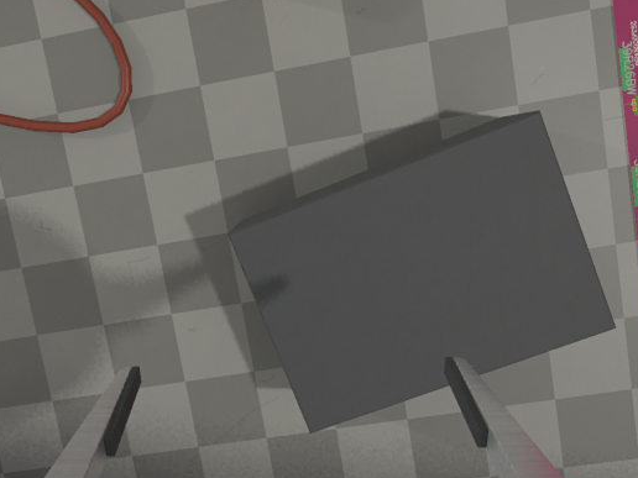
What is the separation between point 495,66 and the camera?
0.792 ft

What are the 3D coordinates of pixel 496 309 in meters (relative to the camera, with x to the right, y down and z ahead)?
(0.060, 0.024, 0.212)

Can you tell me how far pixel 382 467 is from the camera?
265mm

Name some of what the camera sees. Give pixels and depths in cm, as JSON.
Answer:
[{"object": "box", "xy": [423, 271], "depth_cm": 21.0}]

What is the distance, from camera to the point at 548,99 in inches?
9.59

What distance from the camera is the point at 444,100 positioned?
24.3 cm

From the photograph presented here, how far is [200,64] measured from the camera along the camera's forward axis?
239mm

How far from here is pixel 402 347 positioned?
0.214 meters

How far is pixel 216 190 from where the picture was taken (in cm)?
24.6

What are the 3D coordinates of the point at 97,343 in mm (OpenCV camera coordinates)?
(-97, 46, 255)

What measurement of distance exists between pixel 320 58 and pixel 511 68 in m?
0.074

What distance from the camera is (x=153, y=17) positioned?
0.236m
